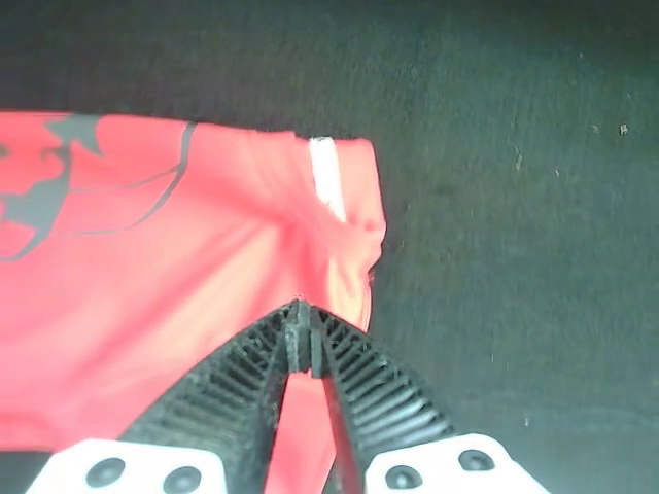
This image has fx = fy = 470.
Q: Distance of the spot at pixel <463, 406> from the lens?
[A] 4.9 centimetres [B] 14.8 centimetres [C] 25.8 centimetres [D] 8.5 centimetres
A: C
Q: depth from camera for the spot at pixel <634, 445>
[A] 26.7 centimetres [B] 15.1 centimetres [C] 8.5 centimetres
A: A
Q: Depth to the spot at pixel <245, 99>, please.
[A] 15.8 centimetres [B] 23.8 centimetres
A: B
